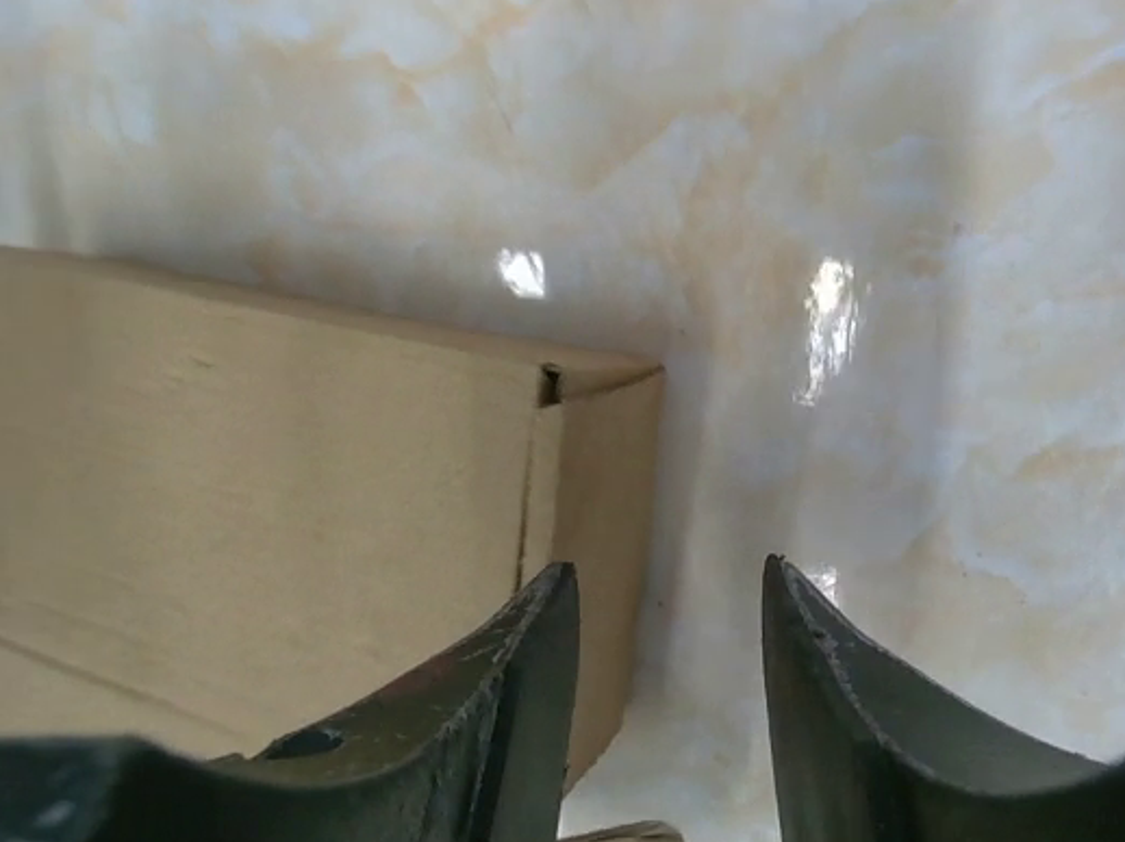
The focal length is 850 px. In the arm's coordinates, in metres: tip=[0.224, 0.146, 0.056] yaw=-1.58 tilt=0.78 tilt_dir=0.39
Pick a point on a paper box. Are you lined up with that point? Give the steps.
Paper box: at (259, 478)
Spot straight below the gripper: (746, 520)
Error right in the image ≈ -0.083 m
Error up in the image ≈ 0.013 m
Image right, in the arm's axes = (cos(yaw), sin(yaw)) = (cos(-1.58), sin(-1.58)) = (-0.009, -1.000)
Image up, in the arm's axes = (-sin(yaw), cos(yaw)) = (1.000, -0.009)
Move = error right × image right + error up × image up = -0.083 × (-0.009, -1.000) + 0.013 × (1.000, -0.009) = (0.014, 0.083) m
New position = tip + move = (0.224, 0.146) + (0.014, 0.083) = (0.238, 0.229) m
Length of the move = √(0.014² + 0.083²) = 0.084 m
Lined up (within 0.02 m)? 0.084 ≥ 0.02, so no
